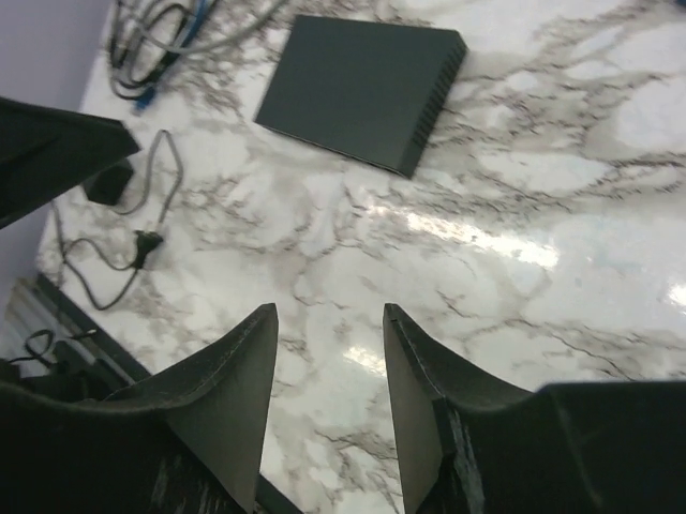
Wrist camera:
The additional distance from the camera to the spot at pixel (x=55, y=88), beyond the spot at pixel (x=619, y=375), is 388 millimeters.
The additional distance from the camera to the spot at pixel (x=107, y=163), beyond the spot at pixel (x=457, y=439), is 167 millimeters.
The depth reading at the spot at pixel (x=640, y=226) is 226 millimeters.
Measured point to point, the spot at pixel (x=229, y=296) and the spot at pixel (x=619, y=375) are 307 millimeters apart.
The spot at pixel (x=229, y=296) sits 392 millimeters from the camera.
